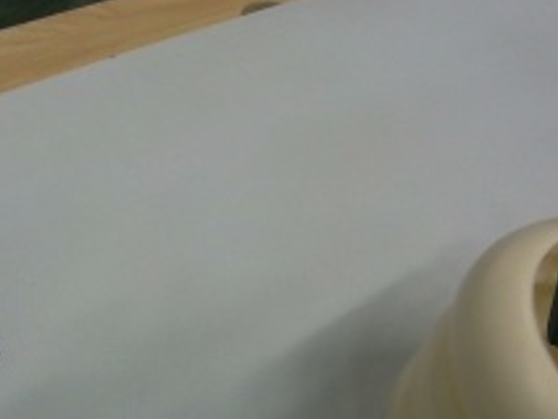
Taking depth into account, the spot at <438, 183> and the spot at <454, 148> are 3.4 centimetres apart.
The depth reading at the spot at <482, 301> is 16.1 centimetres.
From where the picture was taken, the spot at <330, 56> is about 39.9 centimetres away.
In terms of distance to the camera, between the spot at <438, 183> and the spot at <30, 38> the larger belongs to the spot at <30, 38>.
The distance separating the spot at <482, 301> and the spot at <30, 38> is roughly 36.5 centimetres.
